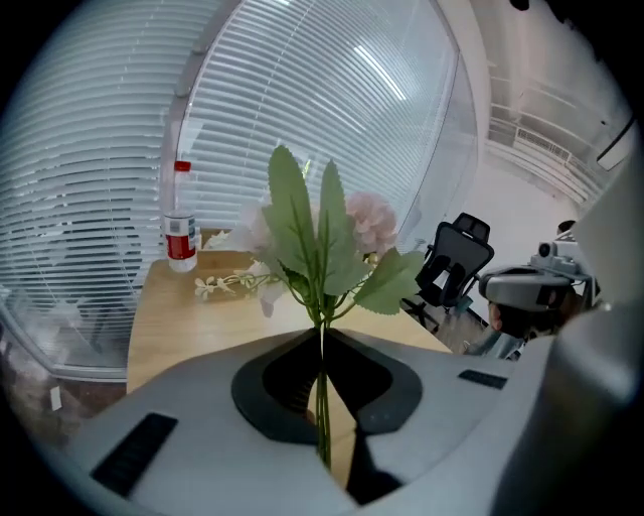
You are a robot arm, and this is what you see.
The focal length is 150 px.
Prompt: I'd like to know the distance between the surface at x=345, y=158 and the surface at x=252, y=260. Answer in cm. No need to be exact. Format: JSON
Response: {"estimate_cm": 43}

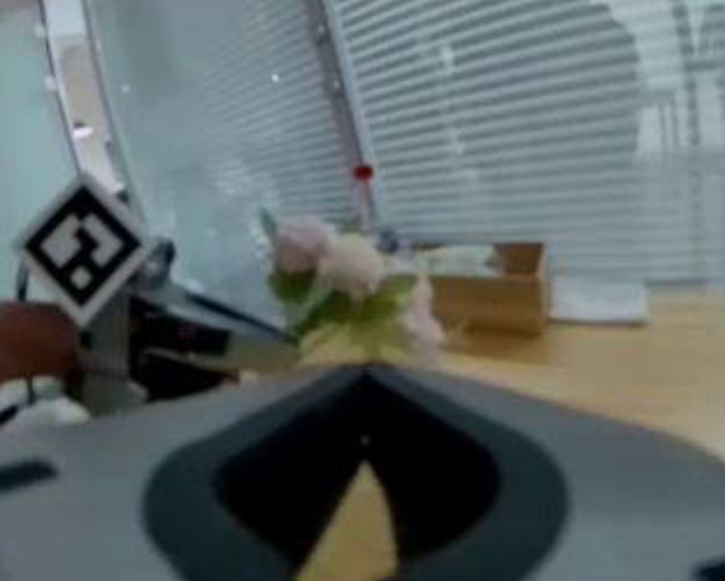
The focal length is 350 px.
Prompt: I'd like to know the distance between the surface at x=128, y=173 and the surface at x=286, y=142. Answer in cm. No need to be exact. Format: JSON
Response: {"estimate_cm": 92}

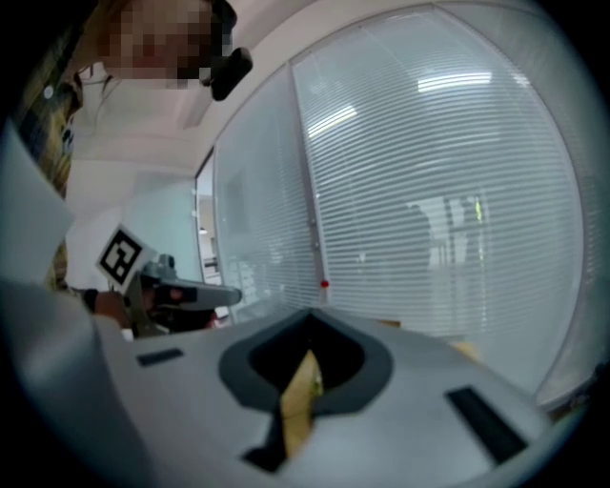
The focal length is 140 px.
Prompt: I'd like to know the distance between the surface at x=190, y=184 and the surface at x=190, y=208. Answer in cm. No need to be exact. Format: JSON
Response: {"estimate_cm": 39}

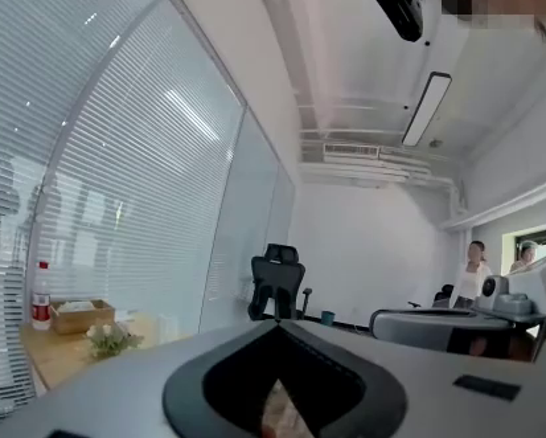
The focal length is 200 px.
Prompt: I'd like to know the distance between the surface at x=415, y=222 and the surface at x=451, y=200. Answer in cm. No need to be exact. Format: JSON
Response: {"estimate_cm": 75}

